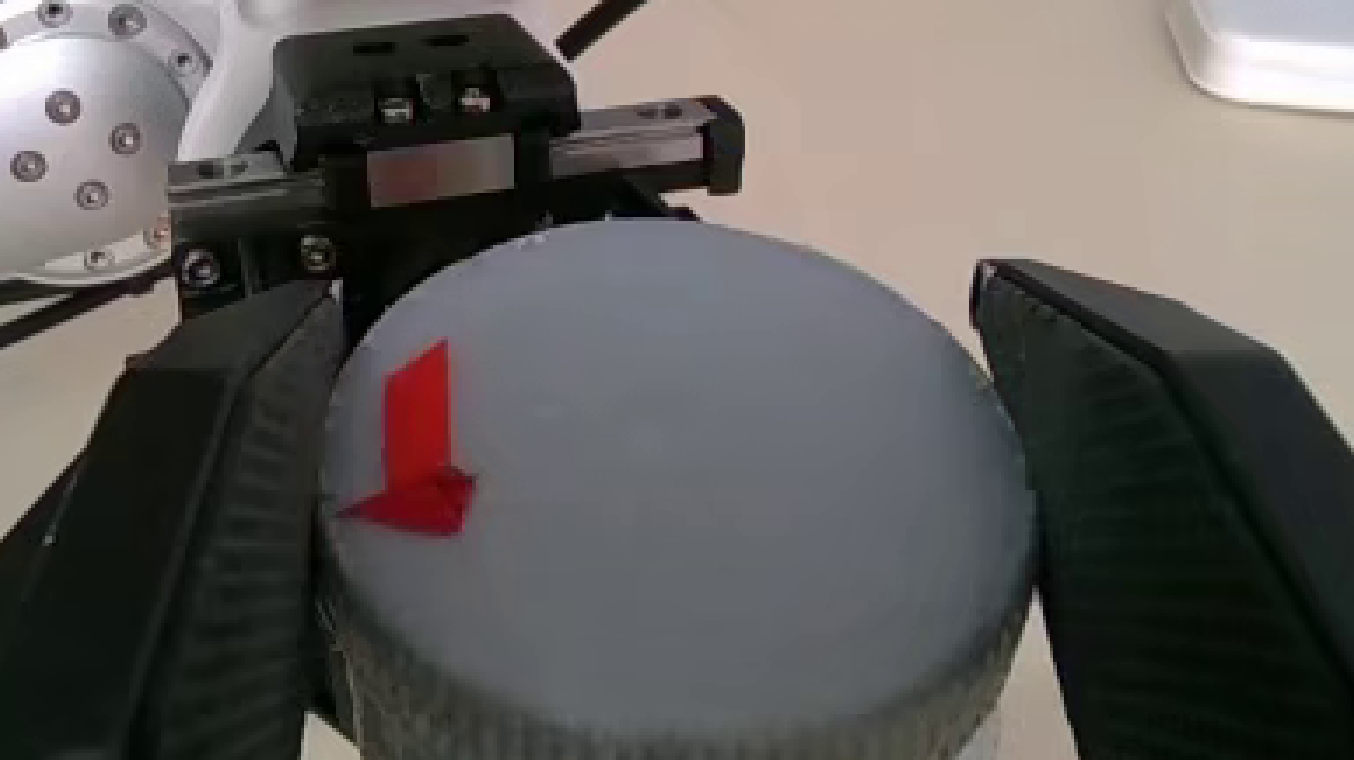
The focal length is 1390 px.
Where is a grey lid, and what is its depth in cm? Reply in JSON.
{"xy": [729, 579], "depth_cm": 8.2}
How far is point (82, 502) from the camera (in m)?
0.07
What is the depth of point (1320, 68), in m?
0.56
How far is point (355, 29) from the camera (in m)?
0.20
